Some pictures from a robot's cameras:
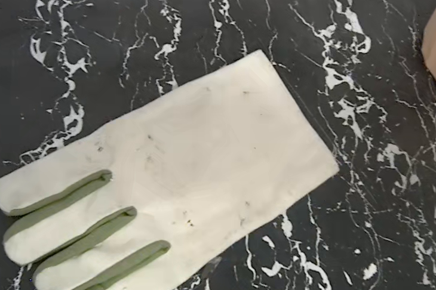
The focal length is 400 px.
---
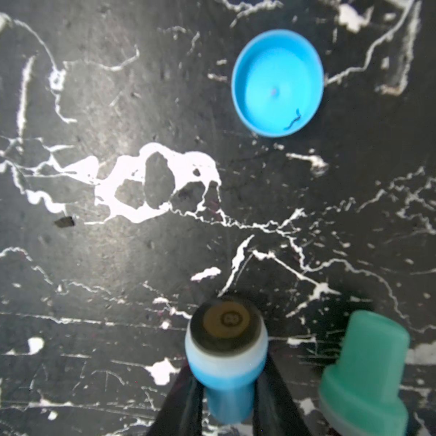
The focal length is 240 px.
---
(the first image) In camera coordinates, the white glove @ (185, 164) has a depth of 13.0 inches.
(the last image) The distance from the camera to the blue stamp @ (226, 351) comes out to 2.8 inches.
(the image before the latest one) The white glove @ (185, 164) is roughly 5.3 inches across.
